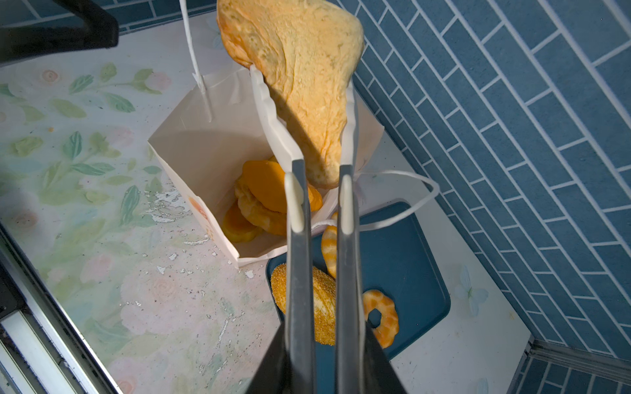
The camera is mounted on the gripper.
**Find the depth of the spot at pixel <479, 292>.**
Approximately 23.2 in.

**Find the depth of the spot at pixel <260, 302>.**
Approximately 16.2 in.

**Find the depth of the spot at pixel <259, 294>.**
Approximately 16.3 in.

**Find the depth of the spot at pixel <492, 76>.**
Approximately 15.5 in.

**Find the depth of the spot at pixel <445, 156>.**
Approximately 21.2 in.

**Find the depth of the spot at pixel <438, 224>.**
Approximately 23.8 in.

